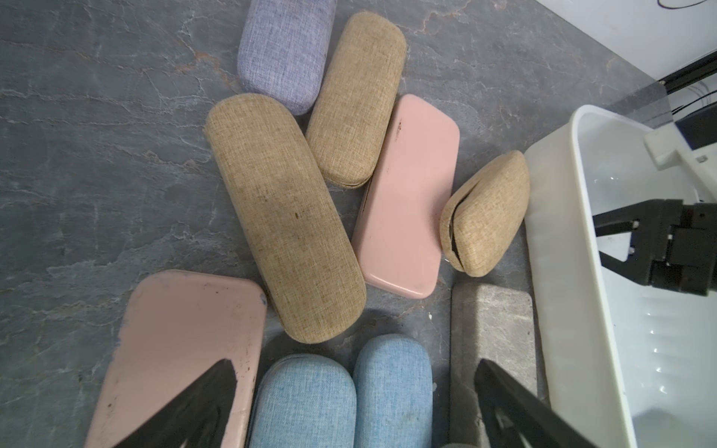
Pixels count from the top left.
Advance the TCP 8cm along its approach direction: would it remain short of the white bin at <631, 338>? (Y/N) Y.
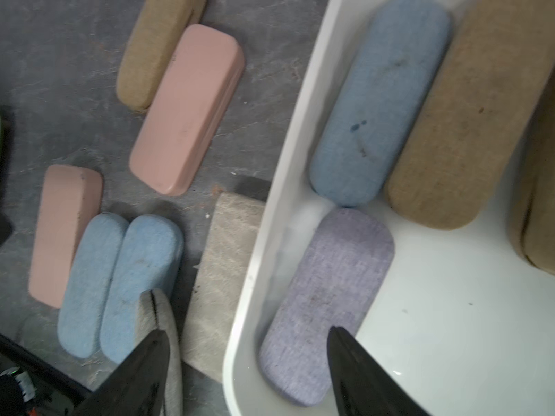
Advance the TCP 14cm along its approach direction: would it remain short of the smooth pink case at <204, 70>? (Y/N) Y.
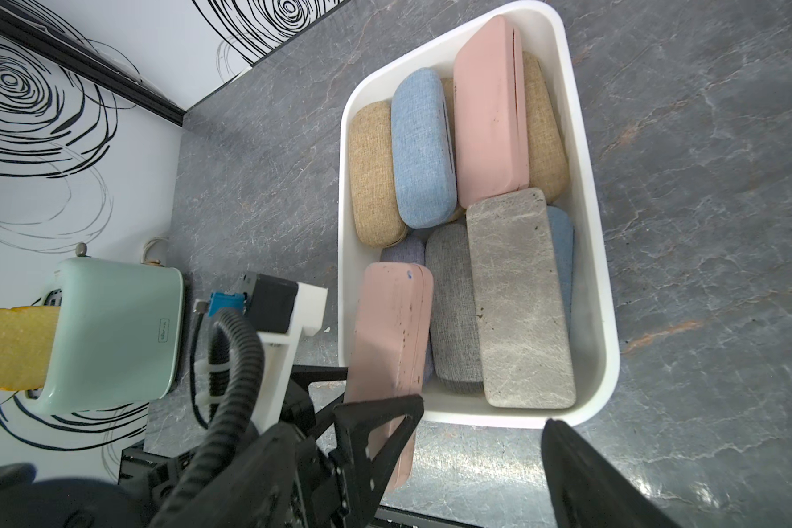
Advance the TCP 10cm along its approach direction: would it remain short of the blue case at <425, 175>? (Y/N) Y.
